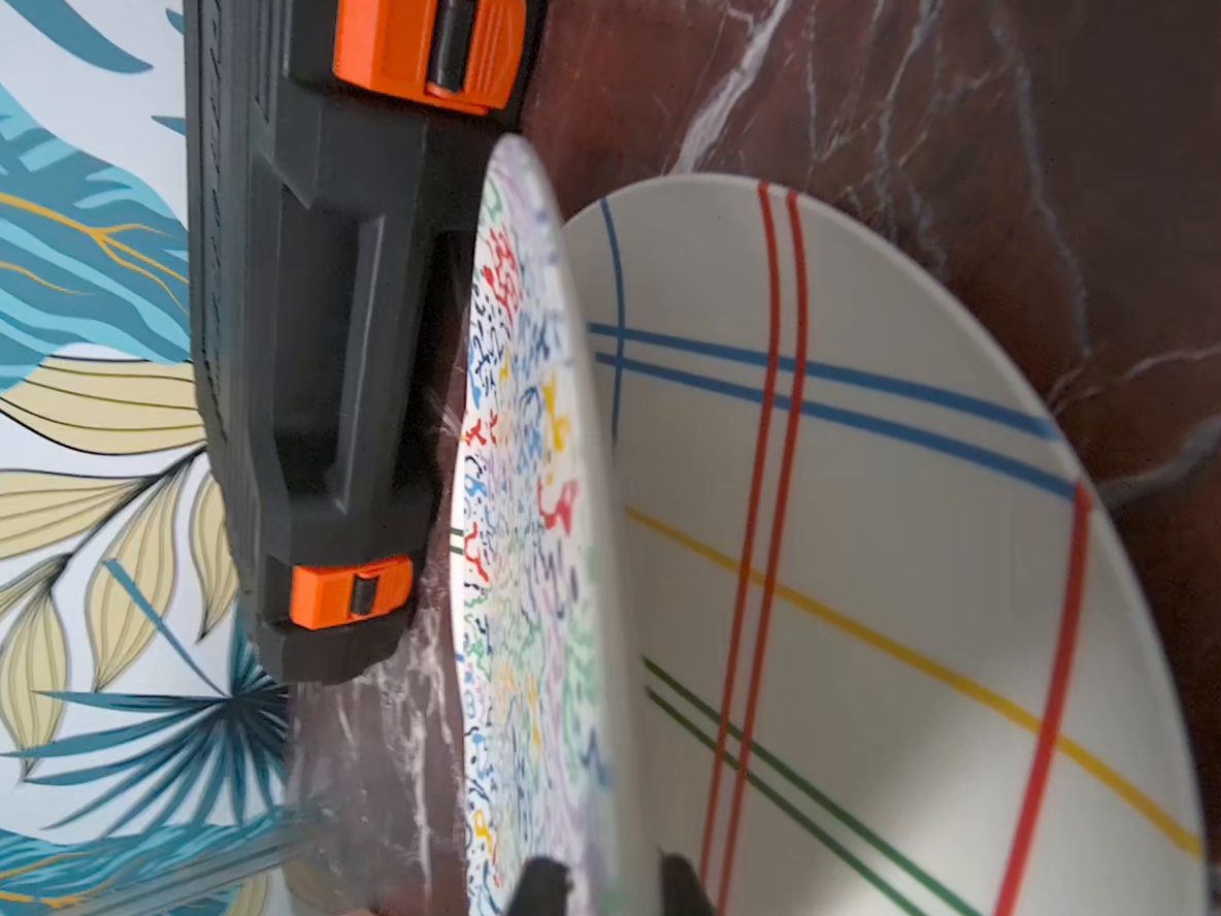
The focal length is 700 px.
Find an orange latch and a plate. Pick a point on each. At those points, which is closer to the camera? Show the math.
Orange latch: at (429, 21), depth ≈ 20.2 cm
Plate: at (945, 850), depth ≈ 13.2 cm
Comparison: 13.2 < 20.2
Answer: plate
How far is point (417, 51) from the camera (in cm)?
20.5
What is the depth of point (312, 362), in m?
0.293
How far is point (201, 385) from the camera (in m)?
0.466
